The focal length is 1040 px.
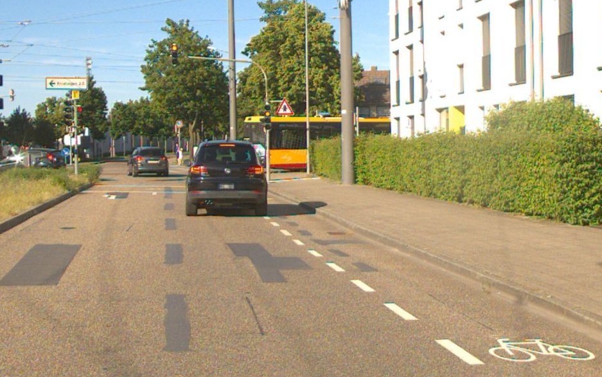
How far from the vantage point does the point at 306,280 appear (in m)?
11.9

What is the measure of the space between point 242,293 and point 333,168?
102 ft

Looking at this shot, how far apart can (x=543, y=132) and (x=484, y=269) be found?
778cm

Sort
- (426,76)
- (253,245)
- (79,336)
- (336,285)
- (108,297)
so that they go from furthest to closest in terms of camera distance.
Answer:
(426,76) > (253,245) > (336,285) > (108,297) > (79,336)

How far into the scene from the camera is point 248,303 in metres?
10.2

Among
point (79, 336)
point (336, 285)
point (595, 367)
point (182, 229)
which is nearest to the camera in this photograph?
point (595, 367)

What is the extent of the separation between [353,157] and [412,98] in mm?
8214

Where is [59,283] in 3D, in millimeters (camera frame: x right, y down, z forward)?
(-2668, 993, 11634)

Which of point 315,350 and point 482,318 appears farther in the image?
point 482,318

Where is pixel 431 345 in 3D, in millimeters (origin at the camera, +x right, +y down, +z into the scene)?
(1007, 1150, 8028)

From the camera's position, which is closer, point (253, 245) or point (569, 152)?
point (253, 245)

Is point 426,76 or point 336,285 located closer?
point 336,285

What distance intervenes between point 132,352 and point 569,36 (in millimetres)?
21460

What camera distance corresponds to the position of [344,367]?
23.8 feet

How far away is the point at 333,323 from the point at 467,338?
4.09ft

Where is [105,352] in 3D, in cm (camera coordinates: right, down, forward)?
(-143, 114, 771)

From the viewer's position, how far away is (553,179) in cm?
1831

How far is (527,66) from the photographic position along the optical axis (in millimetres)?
29655

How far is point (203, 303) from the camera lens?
10240mm

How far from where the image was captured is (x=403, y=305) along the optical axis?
1006 cm

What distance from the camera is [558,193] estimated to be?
18.1 m

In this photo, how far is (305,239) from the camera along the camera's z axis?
57.4 feet

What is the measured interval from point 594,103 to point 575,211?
28.0 feet
